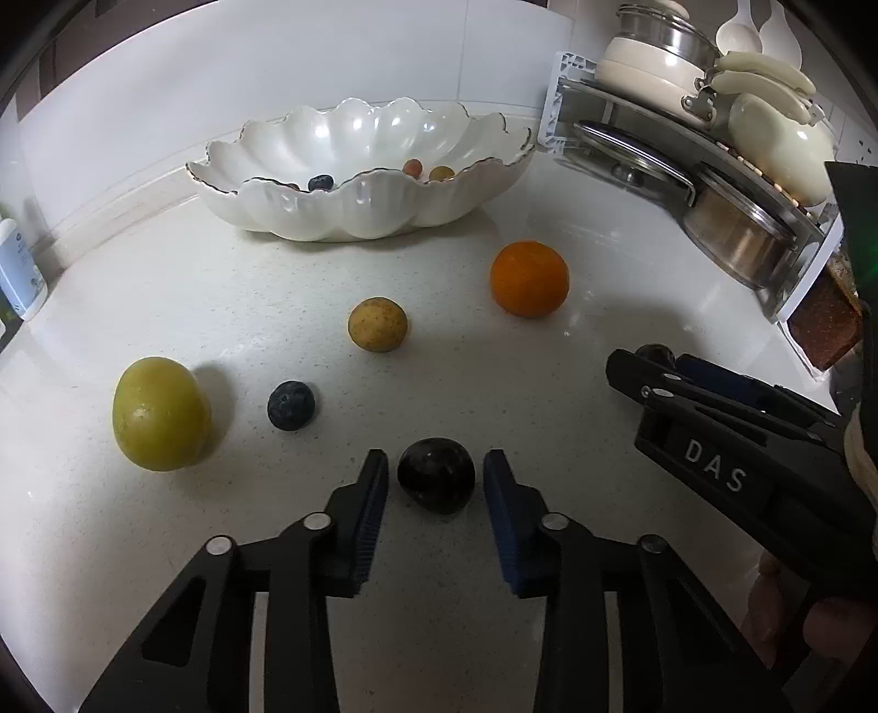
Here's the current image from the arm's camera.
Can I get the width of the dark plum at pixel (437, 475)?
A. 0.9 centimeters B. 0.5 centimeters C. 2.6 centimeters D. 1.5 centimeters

C.

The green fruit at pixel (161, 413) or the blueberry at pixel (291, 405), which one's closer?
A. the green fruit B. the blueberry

A.

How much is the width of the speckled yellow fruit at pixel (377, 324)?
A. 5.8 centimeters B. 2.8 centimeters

B.

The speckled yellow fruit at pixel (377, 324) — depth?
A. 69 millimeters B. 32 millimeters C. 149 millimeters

C.

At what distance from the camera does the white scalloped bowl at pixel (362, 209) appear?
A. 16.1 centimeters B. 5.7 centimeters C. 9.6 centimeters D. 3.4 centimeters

A.

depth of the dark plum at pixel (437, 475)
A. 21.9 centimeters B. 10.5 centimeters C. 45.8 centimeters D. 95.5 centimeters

B.

